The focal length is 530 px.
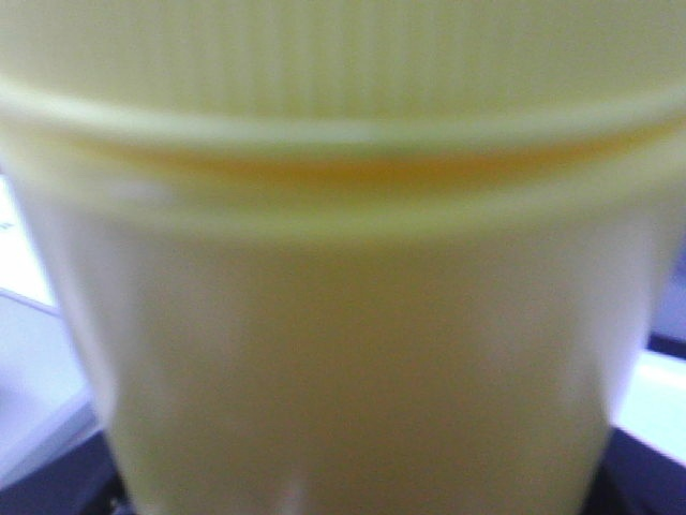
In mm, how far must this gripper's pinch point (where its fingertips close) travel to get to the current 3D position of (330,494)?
30

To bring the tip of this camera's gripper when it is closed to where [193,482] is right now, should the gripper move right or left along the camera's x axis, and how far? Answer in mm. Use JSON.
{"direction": "left", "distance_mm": 22}

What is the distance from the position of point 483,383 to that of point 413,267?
0.109 feet

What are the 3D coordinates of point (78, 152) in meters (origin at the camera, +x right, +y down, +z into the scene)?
(-0.138, -0.049, 0.281)

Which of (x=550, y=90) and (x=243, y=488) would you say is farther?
(x=550, y=90)

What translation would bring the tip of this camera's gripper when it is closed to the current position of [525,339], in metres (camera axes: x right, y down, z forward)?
(0.042, -0.009, 0.012)

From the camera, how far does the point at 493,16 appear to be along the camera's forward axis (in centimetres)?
24.8

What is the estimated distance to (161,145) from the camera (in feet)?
0.770

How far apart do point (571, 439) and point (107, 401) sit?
135mm

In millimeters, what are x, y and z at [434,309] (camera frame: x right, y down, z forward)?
(21, 14, 117)

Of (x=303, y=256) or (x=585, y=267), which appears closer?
(x=303, y=256)

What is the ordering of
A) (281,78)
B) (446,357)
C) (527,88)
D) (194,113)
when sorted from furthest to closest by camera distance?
(527,88)
(281,78)
(194,113)
(446,357)

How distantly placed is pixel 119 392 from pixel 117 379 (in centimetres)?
2.0

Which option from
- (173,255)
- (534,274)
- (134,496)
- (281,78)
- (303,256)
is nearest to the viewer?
(134,496)

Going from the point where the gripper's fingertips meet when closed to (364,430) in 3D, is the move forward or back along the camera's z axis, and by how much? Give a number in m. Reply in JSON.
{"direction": "back", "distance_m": 0.017}

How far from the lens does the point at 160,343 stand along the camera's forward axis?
5.05 inches

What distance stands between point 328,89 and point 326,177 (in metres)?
0.095

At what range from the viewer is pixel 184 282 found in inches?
6.48

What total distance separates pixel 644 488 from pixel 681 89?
240 millimetres

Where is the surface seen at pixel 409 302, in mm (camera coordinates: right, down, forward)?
(16, 13, 118)

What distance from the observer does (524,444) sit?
0.401ft

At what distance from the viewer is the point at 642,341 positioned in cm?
30.0

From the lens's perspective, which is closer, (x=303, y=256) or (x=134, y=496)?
(x=134, y=496)

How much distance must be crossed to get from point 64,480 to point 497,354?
0.082 m

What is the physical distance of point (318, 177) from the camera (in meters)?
0.184

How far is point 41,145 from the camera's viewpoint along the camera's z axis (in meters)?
0.276

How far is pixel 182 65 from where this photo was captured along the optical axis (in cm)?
23.9
